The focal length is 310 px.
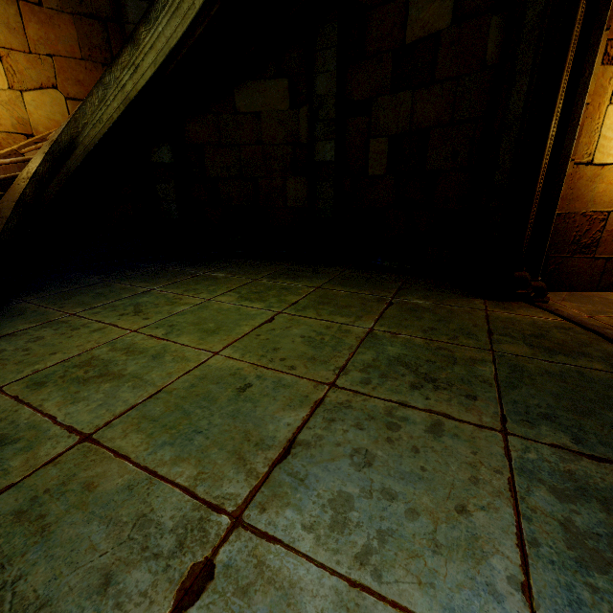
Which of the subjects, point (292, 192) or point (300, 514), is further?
point (292, 192)

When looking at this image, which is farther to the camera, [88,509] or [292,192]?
[292,192]

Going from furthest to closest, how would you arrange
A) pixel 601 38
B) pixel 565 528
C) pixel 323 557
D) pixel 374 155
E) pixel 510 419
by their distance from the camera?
pixel 374 155, pixel 601 38, pixel 510 419, pixel 565 528, pixel 323 557

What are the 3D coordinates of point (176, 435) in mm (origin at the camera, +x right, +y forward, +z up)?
(-780, 1843, -775)

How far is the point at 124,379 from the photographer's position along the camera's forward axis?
7.86 feet

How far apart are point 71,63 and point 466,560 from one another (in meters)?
8.11

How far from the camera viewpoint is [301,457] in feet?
5.52

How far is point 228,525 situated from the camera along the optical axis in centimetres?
134

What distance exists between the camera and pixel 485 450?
1.72 meters

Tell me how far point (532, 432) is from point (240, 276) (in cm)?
447

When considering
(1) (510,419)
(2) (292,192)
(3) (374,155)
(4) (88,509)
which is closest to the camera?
(4) (88,509)

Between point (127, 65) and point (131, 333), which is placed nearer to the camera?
point (131, 333)

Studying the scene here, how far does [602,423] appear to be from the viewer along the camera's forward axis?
1.90 meters

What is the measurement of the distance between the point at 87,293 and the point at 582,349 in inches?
236

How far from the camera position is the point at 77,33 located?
17.2ft

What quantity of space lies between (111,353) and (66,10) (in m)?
6.24

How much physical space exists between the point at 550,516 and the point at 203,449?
5.63ft

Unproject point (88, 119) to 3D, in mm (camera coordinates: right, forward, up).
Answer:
(-2579, 3627, 2216)

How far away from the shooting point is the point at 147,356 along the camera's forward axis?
2.73 meters

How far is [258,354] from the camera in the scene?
2746 millimetres

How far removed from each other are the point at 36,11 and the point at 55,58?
2.02ft

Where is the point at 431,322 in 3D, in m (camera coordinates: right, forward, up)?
(1.39, 3.40, -0.18)

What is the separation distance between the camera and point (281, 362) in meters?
2.62
